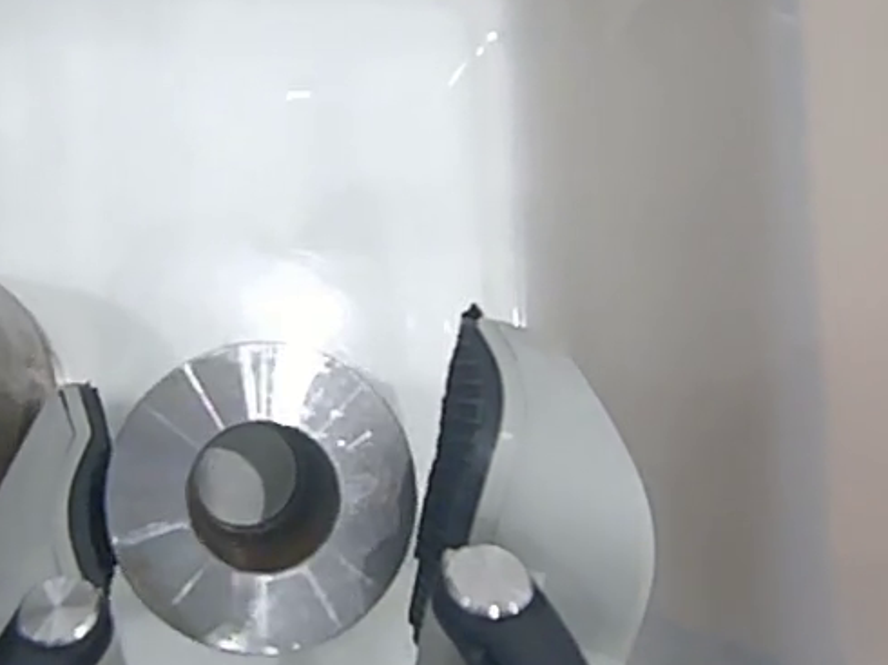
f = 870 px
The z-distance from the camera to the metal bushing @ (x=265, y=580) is 10.2 centimeters.
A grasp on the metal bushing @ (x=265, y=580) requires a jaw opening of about 3.7 centimeters.
